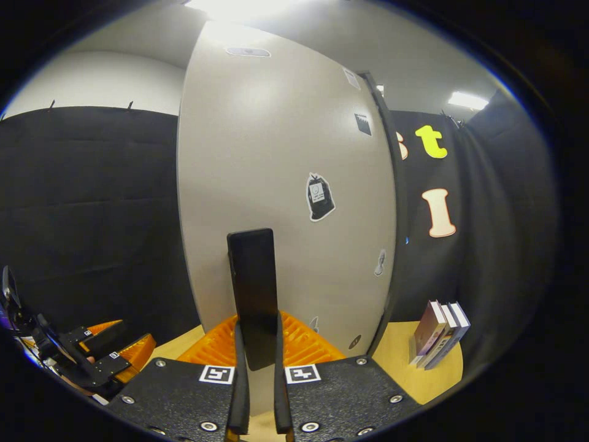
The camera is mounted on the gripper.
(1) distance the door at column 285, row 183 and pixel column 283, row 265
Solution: approximately 75 mm
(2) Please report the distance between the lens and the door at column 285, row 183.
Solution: approximately 155 mm
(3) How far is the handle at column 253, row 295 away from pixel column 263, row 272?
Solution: approximately 18 mm
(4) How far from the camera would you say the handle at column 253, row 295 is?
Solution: approximately 114 mm
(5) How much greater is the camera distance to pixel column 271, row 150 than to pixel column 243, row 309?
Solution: approximately 36 mm
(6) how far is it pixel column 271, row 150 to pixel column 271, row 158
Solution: approximately 8 mm
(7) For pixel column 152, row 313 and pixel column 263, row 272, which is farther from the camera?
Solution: pixel column 152, row 313
